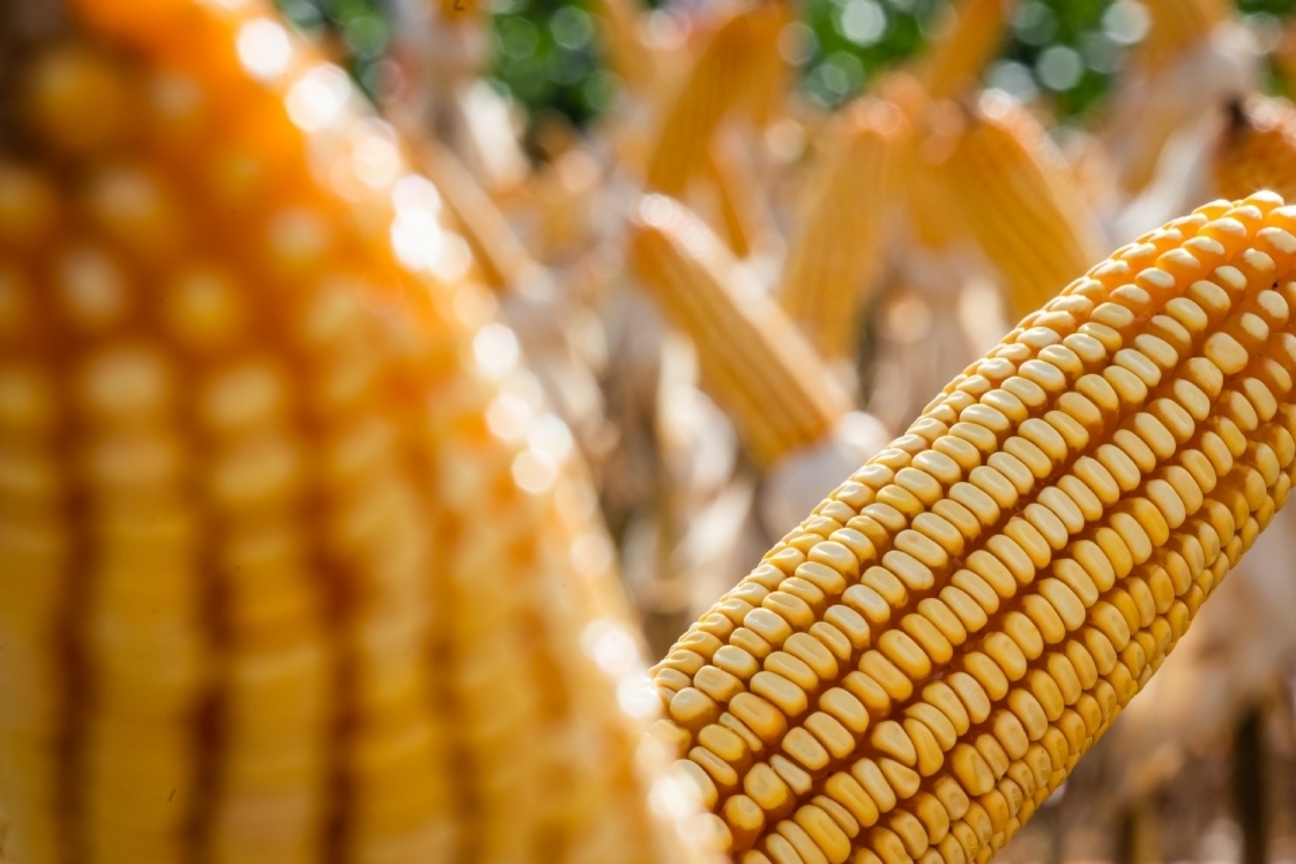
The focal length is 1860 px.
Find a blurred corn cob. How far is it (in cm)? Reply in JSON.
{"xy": [735, 334], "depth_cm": 99.5}
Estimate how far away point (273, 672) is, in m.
0.476
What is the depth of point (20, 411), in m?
0.461
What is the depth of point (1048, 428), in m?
0.609
